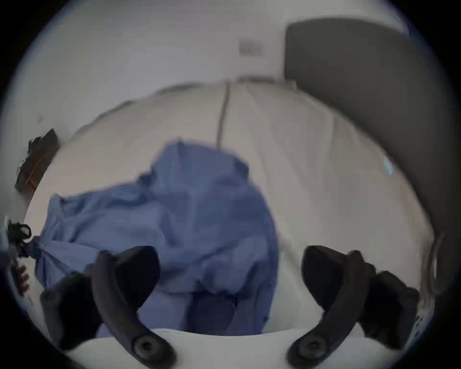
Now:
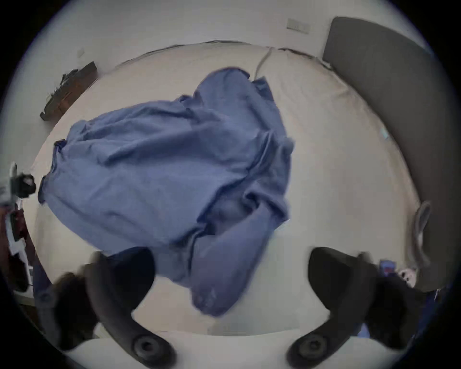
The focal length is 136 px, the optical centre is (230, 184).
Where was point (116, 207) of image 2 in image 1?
out of view
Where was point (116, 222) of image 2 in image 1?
out of view
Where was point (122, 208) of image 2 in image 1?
out of view
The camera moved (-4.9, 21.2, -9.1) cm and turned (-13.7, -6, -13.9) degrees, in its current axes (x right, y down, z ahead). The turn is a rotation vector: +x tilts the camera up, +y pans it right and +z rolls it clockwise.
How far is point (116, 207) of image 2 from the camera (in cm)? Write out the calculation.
Same point in image 1: out of view, so can't triangulate
Depth ≈ 18.1 cm
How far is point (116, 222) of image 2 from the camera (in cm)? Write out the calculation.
Same point in image 1: out of view, so can't triangulate
Depth ≈ 17.6 cm
